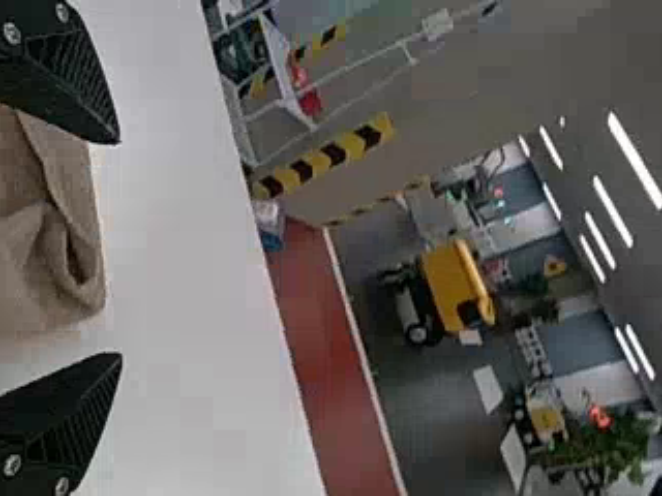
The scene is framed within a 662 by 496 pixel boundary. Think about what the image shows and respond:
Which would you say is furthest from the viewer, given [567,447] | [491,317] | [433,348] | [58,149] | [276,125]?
[567,447]

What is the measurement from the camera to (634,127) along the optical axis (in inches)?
205.75

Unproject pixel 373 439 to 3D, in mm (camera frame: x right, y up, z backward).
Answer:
(238, -1104, -2616)

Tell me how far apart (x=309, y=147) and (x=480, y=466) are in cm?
396.2

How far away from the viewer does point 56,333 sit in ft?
0.907

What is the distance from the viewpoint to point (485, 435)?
545.1cm

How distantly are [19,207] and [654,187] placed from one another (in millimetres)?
6345

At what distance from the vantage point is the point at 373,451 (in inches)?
100.43

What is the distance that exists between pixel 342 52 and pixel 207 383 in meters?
2.240

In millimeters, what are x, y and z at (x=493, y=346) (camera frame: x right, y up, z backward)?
(3195, -1953, -9196)

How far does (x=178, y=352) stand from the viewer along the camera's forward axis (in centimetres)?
36.8

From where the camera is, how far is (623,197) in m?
6.659

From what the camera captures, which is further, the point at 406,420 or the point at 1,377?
the point at 406,420

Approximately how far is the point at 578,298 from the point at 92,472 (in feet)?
47.867

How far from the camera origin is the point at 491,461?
5.175 metres

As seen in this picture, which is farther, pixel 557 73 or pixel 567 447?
pixel 567 447

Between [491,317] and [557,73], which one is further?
[491,317]

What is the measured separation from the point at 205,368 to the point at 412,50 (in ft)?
6.871

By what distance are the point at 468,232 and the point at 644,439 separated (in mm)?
4369

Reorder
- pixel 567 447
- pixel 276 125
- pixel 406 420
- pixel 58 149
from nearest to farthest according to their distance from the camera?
pixel 58 149 → pixel 276 125 → pixel 406 420 → pixel 567 447

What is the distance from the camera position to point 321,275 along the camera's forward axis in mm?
2867

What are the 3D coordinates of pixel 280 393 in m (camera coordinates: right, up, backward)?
(-0.055, -0.155, -0.475)

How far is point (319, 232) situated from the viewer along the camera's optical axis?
122.28 inches
